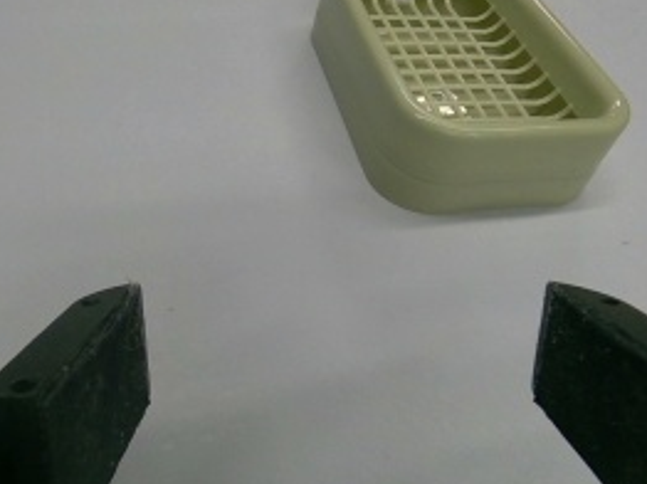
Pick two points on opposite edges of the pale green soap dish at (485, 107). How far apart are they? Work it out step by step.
Physical span ≈ 9.7 cm
Edges: (337, 100), (623, 100)
Span in pixels = 623 - 337 = 286 px
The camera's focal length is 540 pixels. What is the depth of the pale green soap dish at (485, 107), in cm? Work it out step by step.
Depth = focal length × physical span / span in pixels = 540 × 9.7 / 286 = 18.3 cm
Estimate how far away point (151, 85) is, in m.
0.203
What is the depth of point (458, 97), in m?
0.194
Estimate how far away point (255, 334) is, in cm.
14.5
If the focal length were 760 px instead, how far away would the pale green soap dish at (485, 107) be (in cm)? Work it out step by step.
Depth = focal length × physical span / span in pixels = 760 × 9.7 / 286 = 25.8 cm
